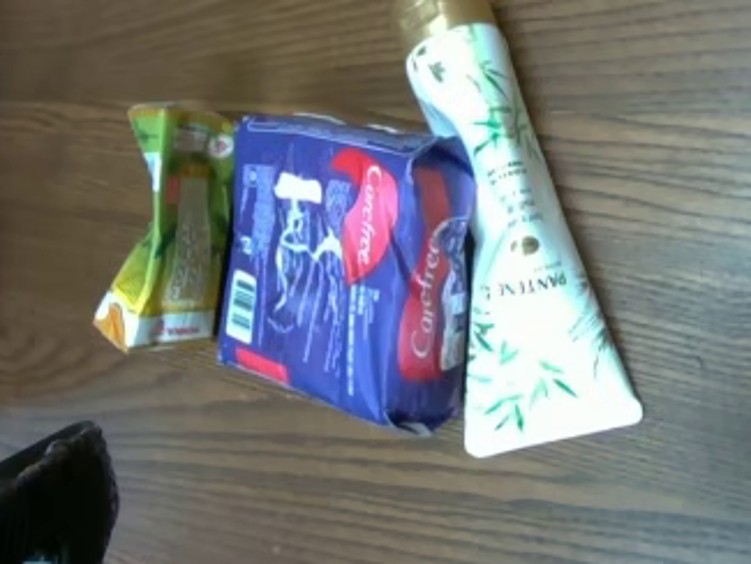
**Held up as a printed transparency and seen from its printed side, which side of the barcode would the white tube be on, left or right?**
right

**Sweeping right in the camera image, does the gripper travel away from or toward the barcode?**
away from

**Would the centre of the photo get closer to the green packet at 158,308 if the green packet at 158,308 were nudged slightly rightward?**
yes

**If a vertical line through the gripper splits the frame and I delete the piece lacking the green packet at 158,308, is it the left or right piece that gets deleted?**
right

